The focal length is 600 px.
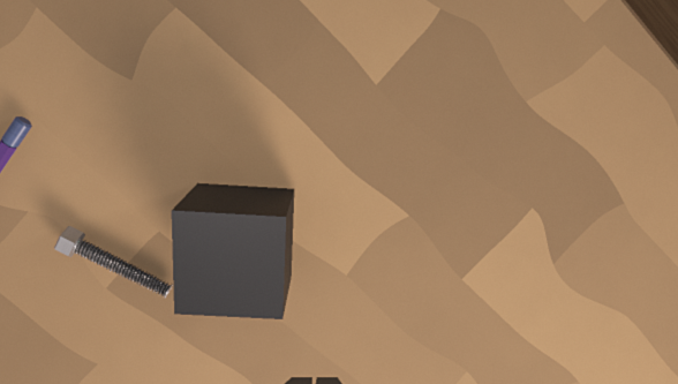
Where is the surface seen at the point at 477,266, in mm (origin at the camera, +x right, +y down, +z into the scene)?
(68, 37, 292)

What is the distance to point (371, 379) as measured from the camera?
0.31 meters

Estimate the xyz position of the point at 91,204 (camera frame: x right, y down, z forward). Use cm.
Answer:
(-11.6, 0.6, 28.5)

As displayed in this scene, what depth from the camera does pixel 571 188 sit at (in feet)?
0.92

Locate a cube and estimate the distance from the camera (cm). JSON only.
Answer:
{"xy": [233, 250], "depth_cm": 24.2}

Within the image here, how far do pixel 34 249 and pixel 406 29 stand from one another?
203 millimetres

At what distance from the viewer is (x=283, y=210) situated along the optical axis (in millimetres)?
247

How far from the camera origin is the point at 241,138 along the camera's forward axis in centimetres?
27.6

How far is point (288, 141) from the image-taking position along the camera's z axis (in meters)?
0.28

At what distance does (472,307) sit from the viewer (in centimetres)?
29.7

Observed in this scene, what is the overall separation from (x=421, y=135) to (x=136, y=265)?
150mm

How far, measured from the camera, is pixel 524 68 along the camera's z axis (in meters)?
0.27

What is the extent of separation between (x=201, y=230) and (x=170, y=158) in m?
0.05

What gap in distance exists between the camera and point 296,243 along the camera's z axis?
0.29m

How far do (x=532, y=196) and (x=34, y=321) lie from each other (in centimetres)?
25.2

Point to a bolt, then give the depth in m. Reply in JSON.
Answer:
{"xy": [99, 256], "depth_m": 0.281}
